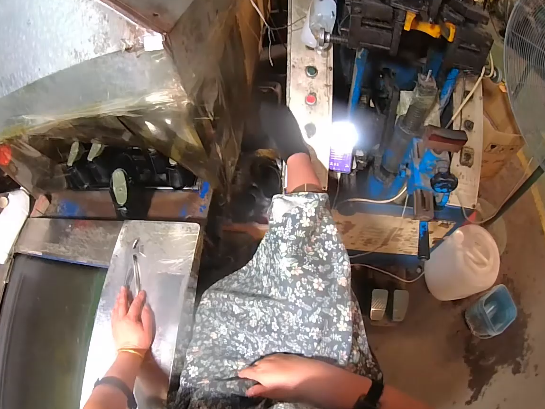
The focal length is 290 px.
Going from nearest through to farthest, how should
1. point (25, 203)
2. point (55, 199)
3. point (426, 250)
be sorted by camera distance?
1. point (426, 250)
2. point (25, 203)
3. point (55, 199)

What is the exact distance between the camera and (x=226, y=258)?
3.471 ft

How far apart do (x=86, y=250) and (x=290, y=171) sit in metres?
0.580

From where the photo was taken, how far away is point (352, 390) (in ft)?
1.149

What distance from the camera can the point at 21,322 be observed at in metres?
0.563

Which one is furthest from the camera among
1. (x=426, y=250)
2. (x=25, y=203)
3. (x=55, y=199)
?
(x=55, y=199)

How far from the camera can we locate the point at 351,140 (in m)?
0.868

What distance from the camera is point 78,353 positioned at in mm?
526

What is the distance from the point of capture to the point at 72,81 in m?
0.432

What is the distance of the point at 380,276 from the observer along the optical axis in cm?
136.1

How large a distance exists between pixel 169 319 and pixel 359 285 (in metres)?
1.014

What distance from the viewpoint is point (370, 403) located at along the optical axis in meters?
0.335

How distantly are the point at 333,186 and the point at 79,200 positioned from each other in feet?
2.824

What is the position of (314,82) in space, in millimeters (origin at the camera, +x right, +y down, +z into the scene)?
(127, -361, 808)

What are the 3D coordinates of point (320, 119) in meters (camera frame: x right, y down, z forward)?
(0.141, -0.249, 0.827)

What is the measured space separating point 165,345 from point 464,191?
0.955m

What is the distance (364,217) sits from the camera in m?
0.943

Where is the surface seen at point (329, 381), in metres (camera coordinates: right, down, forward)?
(0.089, 0.254, 0.364)

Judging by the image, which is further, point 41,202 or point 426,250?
point 41,202

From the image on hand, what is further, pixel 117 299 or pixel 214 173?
pixel 214 173

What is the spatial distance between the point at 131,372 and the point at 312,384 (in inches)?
13.17

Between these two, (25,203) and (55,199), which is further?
(55,199)

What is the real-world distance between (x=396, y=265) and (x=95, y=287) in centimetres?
130.0
